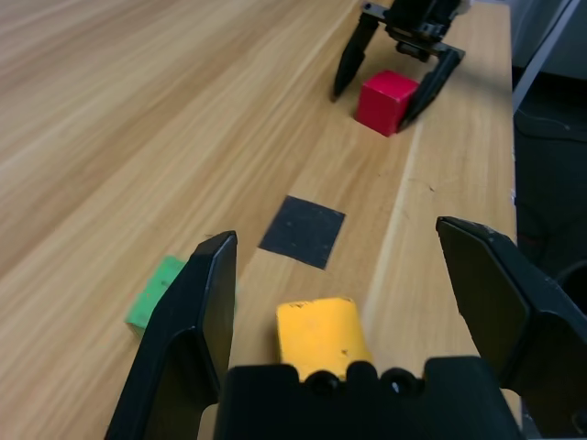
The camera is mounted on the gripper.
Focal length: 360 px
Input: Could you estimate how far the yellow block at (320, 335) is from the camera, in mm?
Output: 172mm
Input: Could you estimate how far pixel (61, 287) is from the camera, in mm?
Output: 221mm
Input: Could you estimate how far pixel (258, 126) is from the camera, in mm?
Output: 340mm
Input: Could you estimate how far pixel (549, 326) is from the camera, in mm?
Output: 72mm
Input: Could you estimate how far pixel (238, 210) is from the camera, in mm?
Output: 271mm
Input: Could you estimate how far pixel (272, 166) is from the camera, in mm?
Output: 305mm
